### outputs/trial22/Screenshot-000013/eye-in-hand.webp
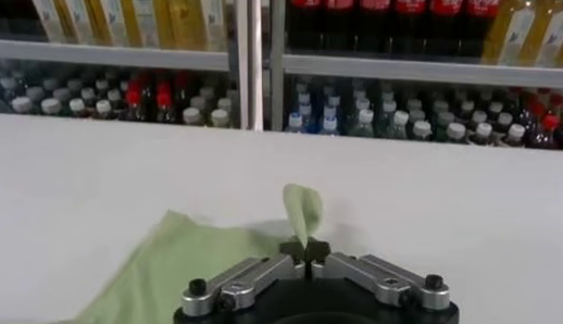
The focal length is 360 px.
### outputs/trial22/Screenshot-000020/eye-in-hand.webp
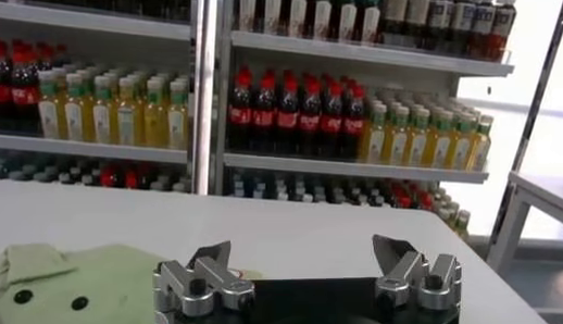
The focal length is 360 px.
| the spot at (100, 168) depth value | 127 cm. |
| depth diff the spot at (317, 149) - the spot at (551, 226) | -92 cm. |
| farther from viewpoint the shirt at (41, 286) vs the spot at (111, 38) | The spot at (111, 38). |
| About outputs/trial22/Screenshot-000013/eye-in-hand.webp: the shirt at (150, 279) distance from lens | 20 cm. |
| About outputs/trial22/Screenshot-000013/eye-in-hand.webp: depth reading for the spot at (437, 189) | 27 cm. |
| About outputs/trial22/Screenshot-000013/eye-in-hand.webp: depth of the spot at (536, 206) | 26 cm. |
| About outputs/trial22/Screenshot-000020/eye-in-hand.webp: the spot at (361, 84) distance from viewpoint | 142 cm. |
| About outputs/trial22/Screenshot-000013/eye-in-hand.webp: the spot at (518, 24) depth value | 70 cm. |
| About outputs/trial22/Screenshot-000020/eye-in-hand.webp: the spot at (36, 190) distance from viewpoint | 59 cm. |
